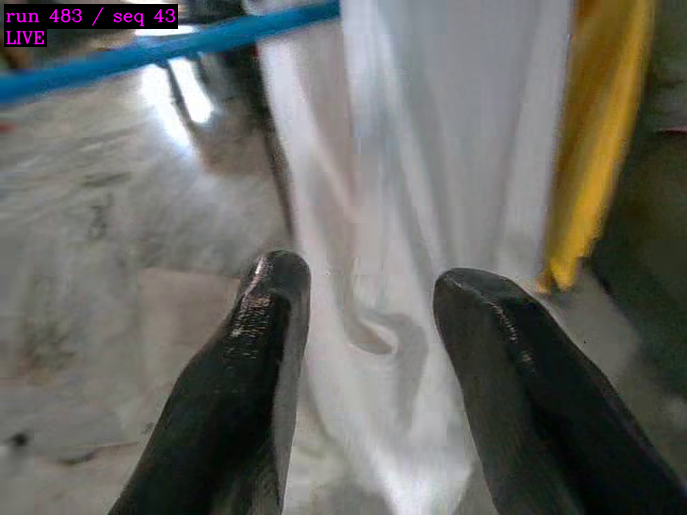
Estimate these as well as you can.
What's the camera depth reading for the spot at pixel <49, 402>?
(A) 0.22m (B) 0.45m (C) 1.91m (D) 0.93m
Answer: D
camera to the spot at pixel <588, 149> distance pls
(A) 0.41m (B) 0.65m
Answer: B
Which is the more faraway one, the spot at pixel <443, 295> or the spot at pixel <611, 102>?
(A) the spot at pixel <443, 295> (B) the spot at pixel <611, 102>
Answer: B
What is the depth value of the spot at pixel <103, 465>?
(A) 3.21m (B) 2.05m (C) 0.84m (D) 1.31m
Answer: C
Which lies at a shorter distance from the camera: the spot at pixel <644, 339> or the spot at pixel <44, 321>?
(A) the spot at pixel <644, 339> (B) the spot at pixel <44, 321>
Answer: A
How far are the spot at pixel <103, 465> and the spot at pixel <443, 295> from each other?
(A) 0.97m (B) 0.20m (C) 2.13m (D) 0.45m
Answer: A
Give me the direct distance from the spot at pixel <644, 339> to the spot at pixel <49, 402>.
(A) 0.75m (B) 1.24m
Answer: B
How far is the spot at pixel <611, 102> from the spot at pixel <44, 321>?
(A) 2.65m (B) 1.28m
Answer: B
